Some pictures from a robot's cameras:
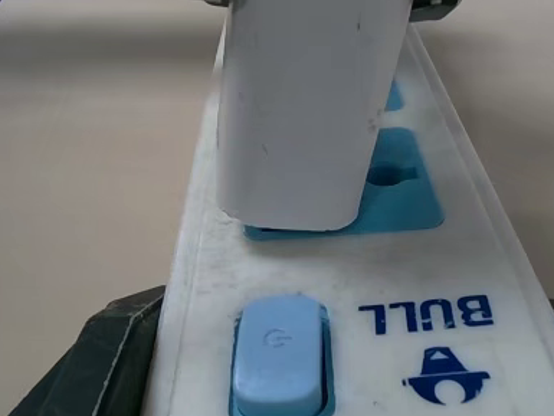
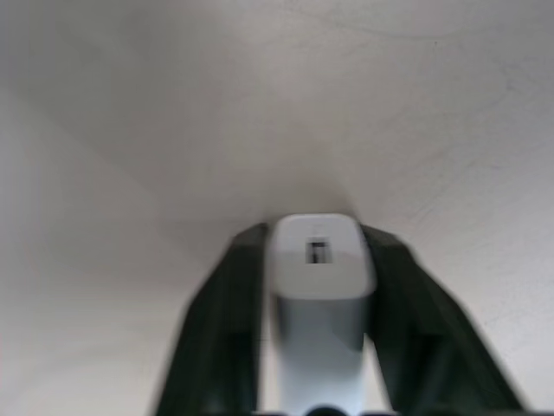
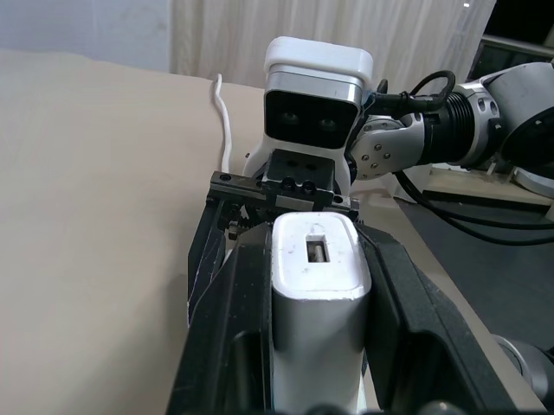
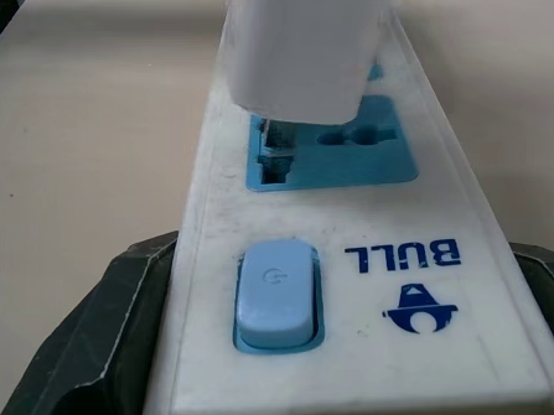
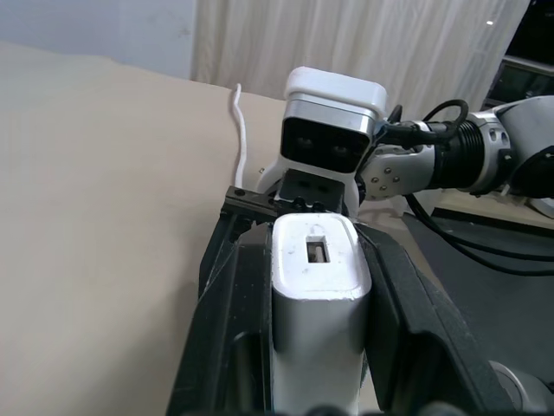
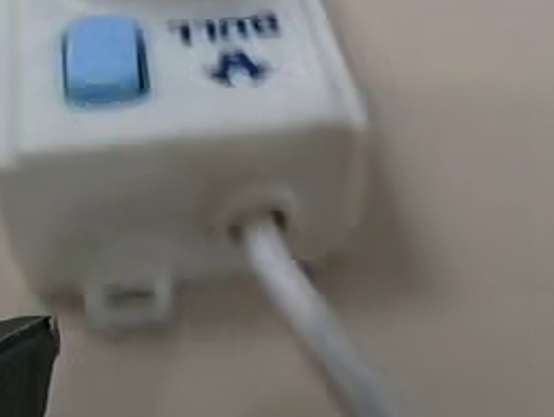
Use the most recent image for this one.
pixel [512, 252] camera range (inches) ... 6.3
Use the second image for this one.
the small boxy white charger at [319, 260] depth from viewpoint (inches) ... 3.4
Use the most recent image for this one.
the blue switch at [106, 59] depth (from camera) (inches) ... 5.2
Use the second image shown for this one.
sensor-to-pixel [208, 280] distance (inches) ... 3.0
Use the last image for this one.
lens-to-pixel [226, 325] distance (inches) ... 5.8
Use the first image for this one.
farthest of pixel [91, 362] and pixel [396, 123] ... pixel [396, 123]
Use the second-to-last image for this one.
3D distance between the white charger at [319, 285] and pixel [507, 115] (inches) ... 11.2
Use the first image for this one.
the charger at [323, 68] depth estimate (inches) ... 3.0
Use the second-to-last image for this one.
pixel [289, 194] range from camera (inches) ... 7.2
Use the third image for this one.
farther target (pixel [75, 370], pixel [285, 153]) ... pixel [285, 153]
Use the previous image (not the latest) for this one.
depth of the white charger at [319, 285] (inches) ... 2.8
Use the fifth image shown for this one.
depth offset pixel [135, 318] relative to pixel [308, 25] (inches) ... -47.7
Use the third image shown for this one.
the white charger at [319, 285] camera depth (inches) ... 2.9
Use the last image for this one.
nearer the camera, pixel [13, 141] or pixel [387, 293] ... pixel [13, 141]
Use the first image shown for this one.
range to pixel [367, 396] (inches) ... 2.6
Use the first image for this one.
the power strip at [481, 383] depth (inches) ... 2.6
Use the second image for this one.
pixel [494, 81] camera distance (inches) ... 3.3
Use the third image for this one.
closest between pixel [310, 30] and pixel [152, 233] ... pixel [152, 233]
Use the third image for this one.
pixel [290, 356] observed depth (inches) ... 3.0
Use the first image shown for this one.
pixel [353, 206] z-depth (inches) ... 3.4
